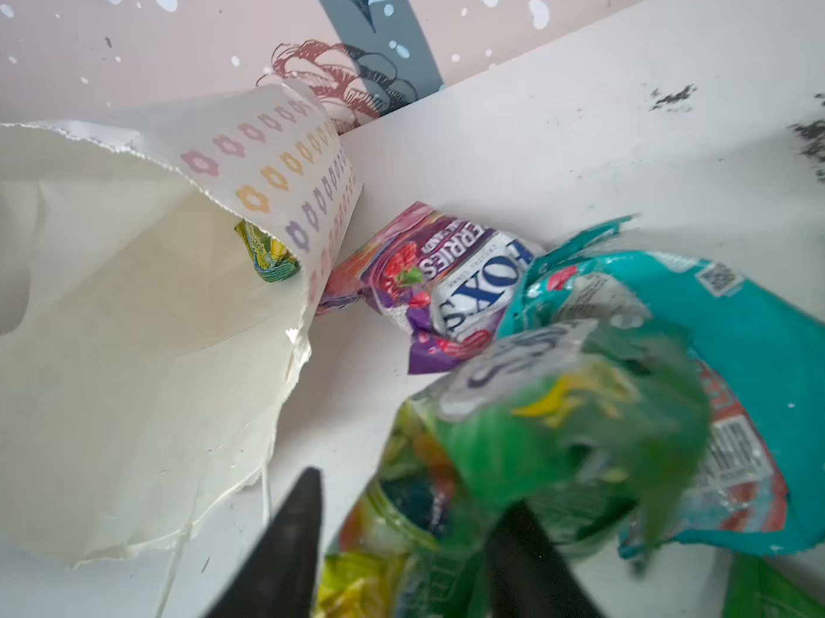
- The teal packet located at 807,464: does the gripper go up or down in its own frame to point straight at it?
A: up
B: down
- B: down
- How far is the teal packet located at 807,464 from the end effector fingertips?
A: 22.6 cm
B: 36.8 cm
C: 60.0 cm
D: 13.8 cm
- D: 13.8 cm
